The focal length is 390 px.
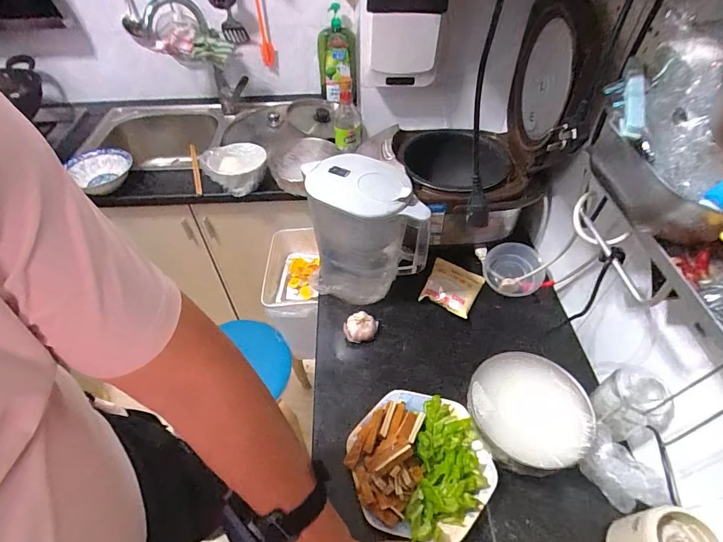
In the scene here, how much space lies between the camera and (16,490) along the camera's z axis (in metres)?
0.234

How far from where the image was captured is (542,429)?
1.805 feet

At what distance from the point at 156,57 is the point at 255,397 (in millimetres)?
1373

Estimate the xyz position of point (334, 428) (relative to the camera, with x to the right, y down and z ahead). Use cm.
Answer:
(-4.4, 25.8, 63.5)

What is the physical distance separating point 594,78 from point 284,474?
2.324 feet

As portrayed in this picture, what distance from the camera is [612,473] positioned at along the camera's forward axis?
515 millimetres

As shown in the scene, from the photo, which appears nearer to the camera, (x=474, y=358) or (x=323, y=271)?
(x=474, y=358)

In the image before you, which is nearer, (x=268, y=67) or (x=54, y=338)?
(x=54, y=338)

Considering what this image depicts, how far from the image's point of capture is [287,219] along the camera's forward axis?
1.114m

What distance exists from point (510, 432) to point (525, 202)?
17.55 inches

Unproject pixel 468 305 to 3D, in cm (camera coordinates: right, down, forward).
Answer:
(20.8, 6.8, 76.5)

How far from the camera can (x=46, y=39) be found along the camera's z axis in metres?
1.214

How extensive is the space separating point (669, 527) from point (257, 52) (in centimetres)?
142.6

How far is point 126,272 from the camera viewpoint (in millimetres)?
271

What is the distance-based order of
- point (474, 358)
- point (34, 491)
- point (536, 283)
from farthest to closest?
1. point (536, 283)
2. point (474, 358)
3. point (34, 491)

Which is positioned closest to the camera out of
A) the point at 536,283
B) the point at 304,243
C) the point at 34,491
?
the point at 34,491

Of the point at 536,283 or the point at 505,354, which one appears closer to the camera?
the point at 505,354

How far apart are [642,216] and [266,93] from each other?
1269mm

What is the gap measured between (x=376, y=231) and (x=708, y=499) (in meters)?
0.562

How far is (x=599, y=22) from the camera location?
21.35 inches

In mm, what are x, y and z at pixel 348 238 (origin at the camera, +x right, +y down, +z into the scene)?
(-22, -53, 648)

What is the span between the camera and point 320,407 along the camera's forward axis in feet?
2.161

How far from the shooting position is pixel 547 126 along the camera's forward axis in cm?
76.1
